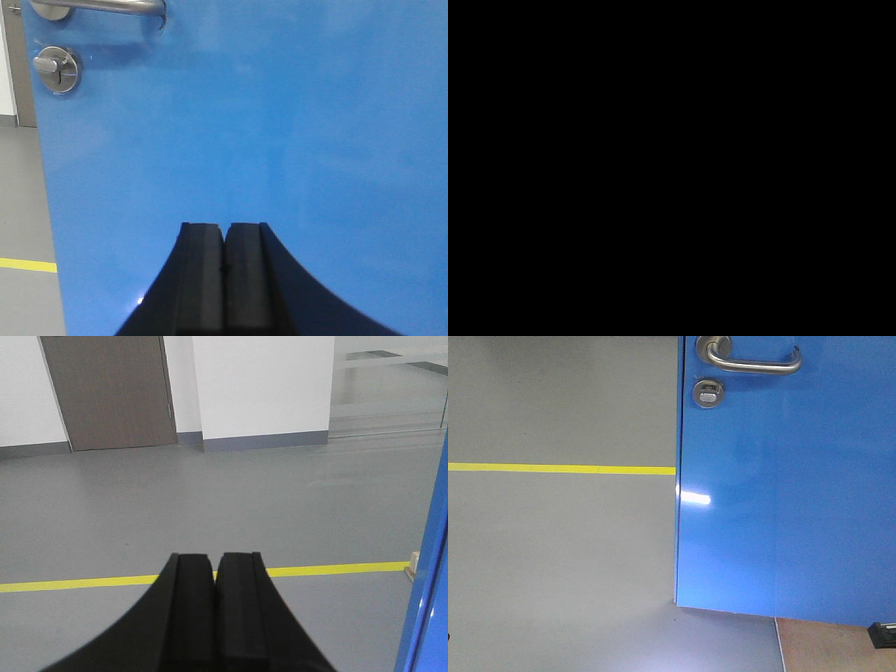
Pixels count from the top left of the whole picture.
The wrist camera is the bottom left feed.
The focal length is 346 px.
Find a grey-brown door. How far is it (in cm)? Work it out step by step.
Position in the image: (113, 392)
Endpoints: (56, 394), (169, 386)
Apparent size = √((169 − 56)² + (394 − 386)²) = 113 px
Actual size ≈ 89.4 cm
Depth = focal length × actual size / apparent size = 346 × 89.4 / 113 = 273.7 cm
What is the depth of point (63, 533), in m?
1.82
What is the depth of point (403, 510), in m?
1.73
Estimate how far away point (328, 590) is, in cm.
129.2
